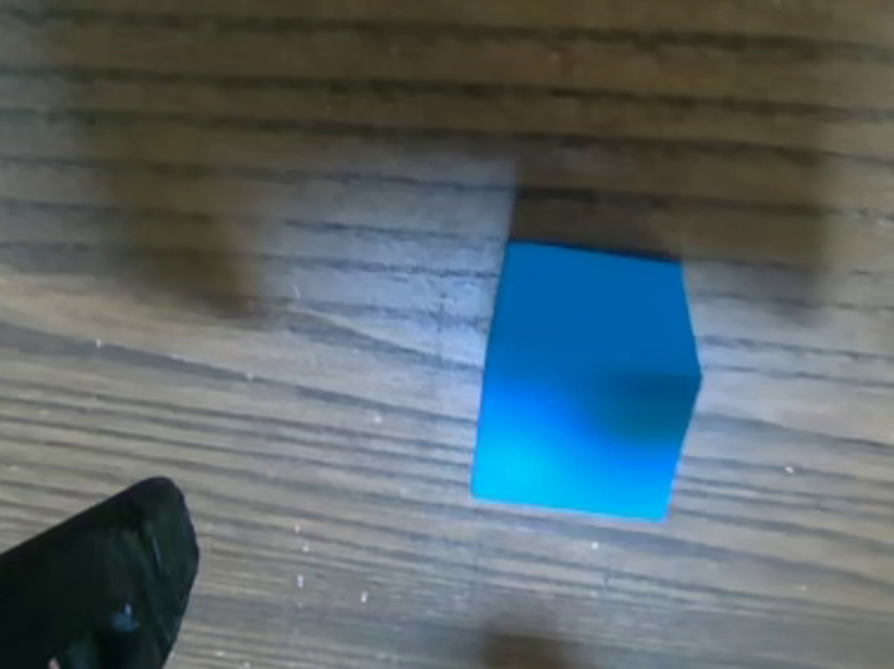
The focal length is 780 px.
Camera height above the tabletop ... 10.1 centimeters
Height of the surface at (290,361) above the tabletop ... 0.0 centimeters
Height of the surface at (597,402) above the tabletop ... 2.7 centimeters
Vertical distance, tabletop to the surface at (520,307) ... 1.7 centimeters
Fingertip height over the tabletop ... 3.1 centimeters
